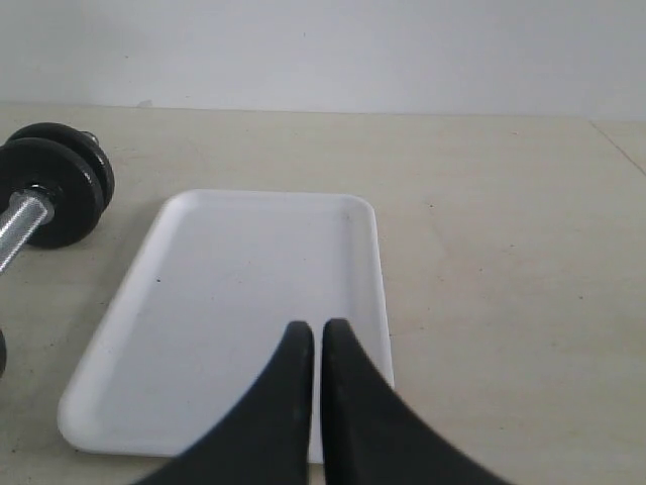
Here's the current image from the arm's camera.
range to the point at (633, 297): 38.9 cm
the point at (279, 141) range from camera: 59.4 cm
distance camera to the point at (307, 350): 9.9 cm
farther object (the point at (370, 377) | the point at (122, 150)): the point at (122, 150)
the point at (211, 159) camera distance: 55.4 cm
